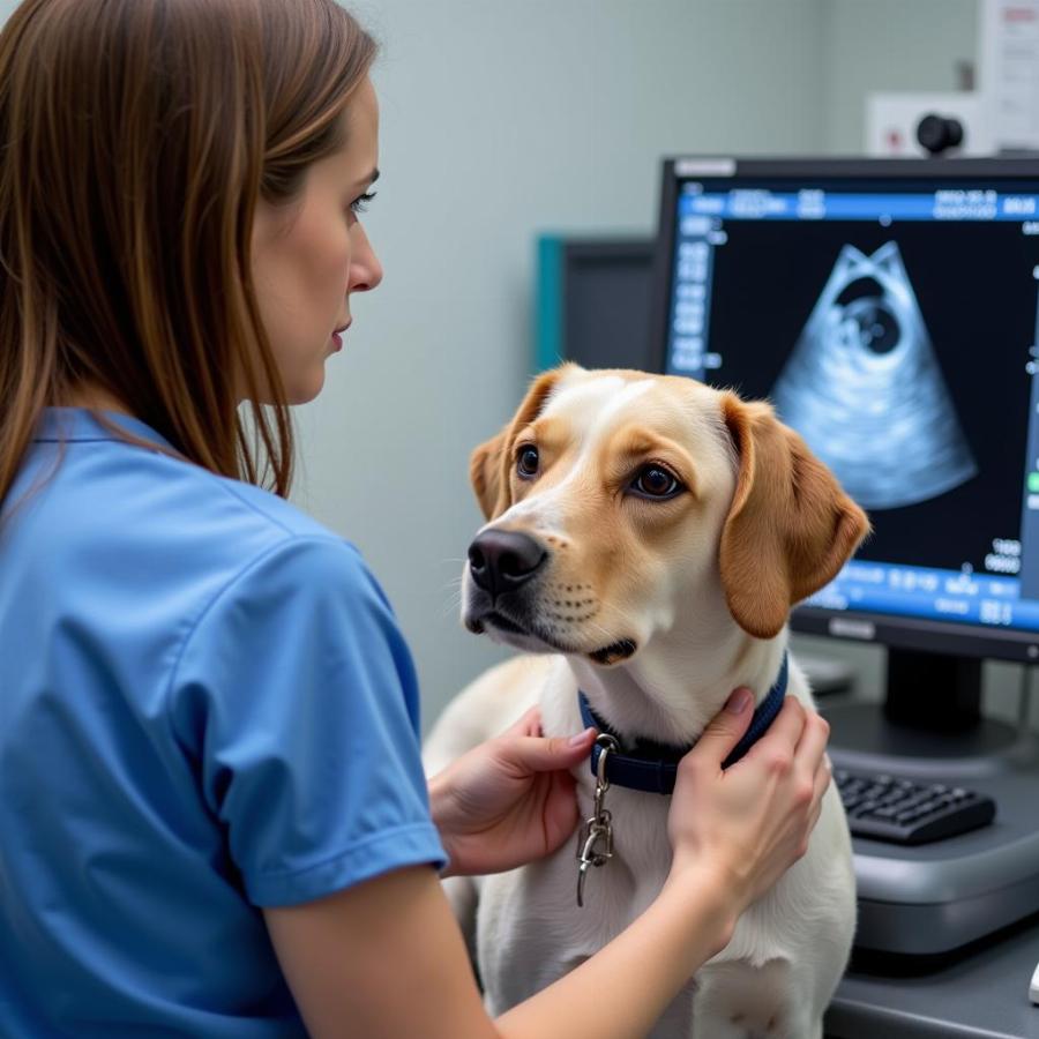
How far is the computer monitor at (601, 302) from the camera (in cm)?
203.3
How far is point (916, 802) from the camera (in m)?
1.19
